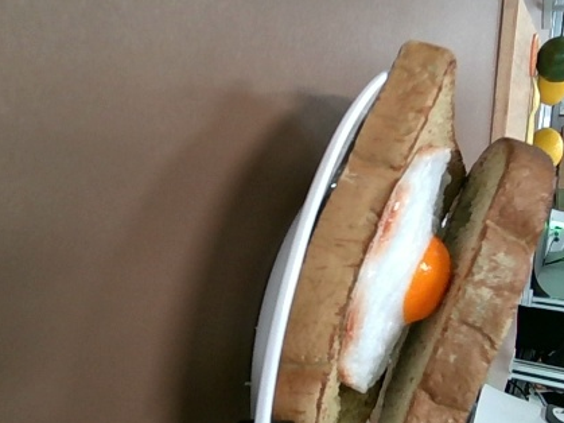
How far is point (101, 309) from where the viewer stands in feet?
0.388

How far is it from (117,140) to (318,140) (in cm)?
10.6

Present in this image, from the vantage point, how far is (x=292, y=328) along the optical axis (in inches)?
5.71

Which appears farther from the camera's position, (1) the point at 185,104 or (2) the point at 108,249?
(1) the point at 185,104

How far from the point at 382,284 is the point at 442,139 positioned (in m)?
0.062

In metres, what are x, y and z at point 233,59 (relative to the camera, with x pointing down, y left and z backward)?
(-0.044, 0.014, -0.156)

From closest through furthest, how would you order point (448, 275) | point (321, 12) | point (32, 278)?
point (32, 278) < point (448, 275) < point (321, 12)

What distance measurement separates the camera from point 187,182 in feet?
0.465

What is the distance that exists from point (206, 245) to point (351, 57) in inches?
4.88

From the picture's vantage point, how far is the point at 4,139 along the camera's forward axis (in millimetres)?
96

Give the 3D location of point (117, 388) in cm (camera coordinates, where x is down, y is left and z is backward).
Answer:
(4.3, 4.0, -12.4)

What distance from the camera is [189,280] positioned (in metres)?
0.145

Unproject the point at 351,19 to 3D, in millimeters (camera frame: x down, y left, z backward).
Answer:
(-82, -30, -229)

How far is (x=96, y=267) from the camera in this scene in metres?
0.116

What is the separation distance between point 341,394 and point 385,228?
0.200 ft

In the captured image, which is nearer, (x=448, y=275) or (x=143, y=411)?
(x=143, y=411)

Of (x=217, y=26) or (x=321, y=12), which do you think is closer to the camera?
(x=217, y=26)

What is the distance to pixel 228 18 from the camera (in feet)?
0.501

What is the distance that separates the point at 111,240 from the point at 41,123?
29 mm

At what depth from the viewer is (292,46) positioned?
0.187m

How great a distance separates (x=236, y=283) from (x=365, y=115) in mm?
66

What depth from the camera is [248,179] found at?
6.64 inches

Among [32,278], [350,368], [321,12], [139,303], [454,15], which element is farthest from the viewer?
[454,15]
